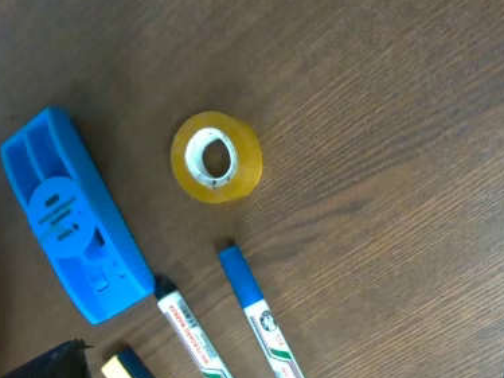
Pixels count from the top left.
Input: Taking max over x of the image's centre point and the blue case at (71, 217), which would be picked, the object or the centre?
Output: the centre
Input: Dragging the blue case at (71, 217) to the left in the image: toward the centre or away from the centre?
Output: away from the centre
